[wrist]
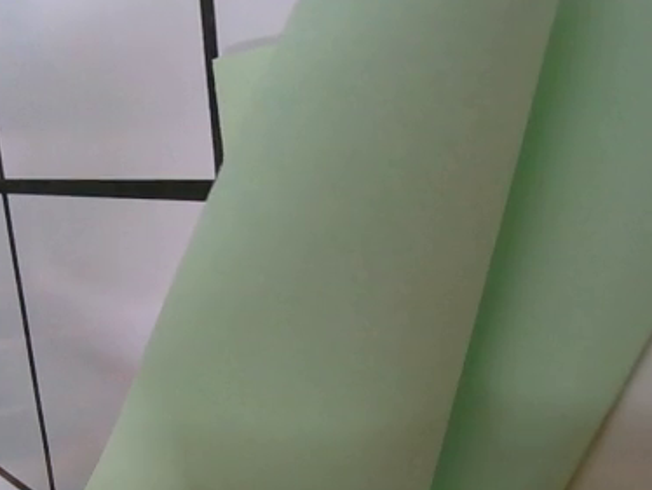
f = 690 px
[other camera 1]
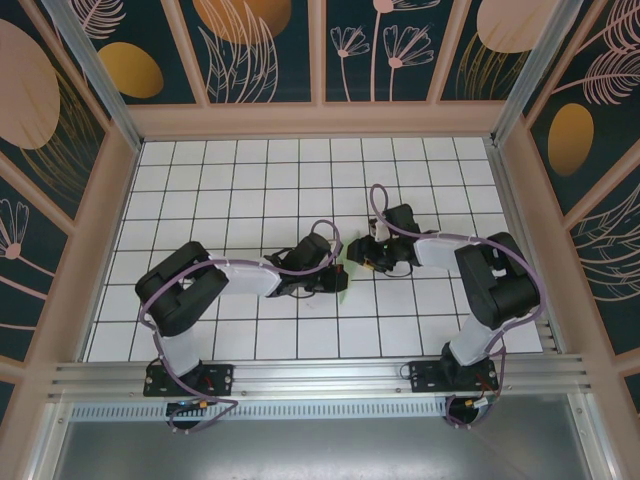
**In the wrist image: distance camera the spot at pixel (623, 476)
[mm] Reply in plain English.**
The camera is 78 mm from the spot at pixel (623, 476).

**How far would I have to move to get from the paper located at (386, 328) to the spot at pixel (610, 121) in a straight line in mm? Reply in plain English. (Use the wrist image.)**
My estimate is 34 mm.

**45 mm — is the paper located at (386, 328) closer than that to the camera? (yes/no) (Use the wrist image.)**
No.

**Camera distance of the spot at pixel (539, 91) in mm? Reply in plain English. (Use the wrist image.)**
80 mm.

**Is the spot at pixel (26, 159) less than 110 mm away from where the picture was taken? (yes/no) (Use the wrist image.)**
No.

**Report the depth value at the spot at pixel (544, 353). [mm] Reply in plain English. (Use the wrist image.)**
About 81 mm.

